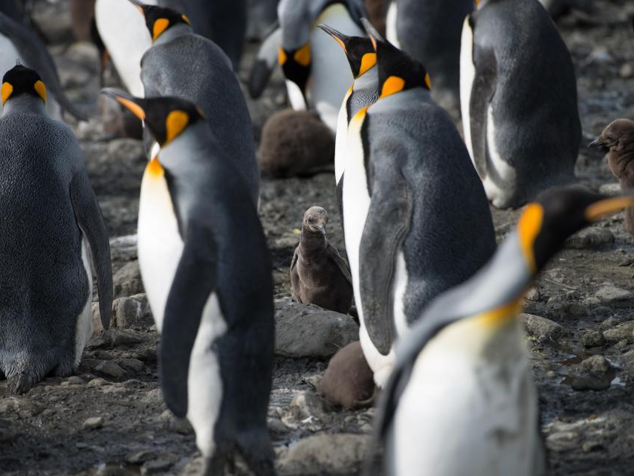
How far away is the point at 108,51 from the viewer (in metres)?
19.5

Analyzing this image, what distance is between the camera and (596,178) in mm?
14628

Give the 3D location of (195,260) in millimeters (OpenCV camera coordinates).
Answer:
(-365, 68, 6338)

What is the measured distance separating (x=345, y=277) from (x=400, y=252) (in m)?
2.28

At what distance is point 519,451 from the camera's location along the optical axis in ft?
18.1

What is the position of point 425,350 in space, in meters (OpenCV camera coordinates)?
(0.29, 0.30, 5.56)

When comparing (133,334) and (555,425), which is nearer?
(555,425)

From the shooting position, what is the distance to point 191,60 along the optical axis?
37.3ft

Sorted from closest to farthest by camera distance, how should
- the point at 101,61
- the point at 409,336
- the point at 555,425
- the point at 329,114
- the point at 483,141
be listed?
the point at 409,336 < the point at 555,425 < the point at 483,141 < the point at 329,114 < the point at 101,61

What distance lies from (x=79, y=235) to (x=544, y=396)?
7.19 ft

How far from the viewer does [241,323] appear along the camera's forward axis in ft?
21.3

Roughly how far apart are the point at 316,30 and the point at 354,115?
7880mm

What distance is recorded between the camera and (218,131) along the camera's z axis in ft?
36.7

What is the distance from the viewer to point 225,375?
21.2 ft

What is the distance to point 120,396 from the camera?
329 inches

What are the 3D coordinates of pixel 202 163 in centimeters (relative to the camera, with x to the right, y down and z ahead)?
(-37, -24, 675)

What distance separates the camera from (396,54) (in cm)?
837

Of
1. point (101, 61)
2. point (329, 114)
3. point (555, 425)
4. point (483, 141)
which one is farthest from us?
point (101, 61)

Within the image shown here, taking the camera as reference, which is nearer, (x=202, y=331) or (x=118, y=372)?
(x=202, y=331)

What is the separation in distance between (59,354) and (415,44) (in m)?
10.4

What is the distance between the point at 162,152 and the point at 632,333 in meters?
2.65

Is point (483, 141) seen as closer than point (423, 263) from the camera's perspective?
No

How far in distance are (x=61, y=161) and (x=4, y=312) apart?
0.68m
